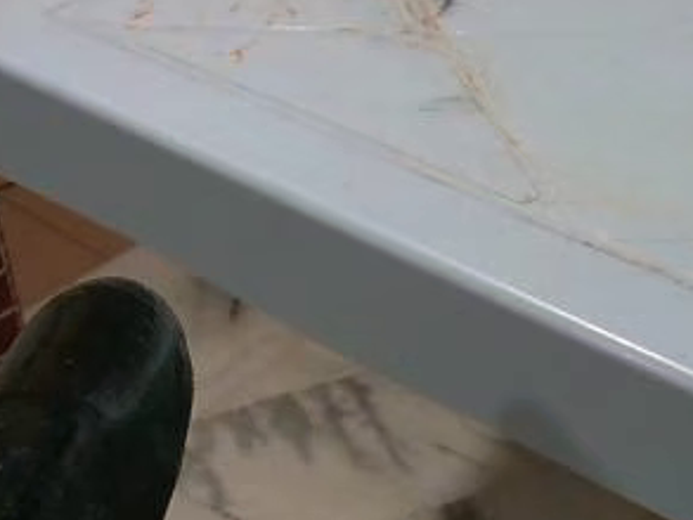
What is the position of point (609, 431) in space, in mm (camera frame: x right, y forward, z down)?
(59, 210, 38)

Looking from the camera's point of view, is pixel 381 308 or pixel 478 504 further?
pixel 478 504

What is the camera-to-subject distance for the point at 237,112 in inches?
10.68

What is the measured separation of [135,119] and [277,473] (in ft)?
2.80

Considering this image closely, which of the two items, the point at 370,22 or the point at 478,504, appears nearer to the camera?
the point at 370,22

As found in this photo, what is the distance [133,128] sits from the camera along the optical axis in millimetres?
266

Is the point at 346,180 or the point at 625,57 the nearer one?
the point at 346,180

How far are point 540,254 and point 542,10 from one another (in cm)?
14.5

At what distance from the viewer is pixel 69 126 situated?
281mm

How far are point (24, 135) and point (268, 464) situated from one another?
831 mm

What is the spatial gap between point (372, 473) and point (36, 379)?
1022 mm

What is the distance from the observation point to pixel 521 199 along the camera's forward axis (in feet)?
0.80

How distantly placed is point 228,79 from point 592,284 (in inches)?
5.01

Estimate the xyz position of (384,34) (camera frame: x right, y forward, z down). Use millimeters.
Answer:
(13, 315, -73)

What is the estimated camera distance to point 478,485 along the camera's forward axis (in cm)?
105.9

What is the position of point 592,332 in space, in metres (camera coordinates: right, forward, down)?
(0.054, 0.205, 0.016)

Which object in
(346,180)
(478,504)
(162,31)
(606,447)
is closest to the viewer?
(606,447)

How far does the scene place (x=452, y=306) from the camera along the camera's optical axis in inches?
8.79

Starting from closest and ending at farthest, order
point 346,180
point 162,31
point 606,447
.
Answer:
1. point 606,447
2. point 346,180
3. point 162,31

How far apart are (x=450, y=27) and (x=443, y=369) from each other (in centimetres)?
13.8

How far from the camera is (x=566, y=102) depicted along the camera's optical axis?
28.5cm

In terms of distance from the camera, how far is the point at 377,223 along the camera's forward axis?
232 mm

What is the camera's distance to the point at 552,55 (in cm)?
31.0
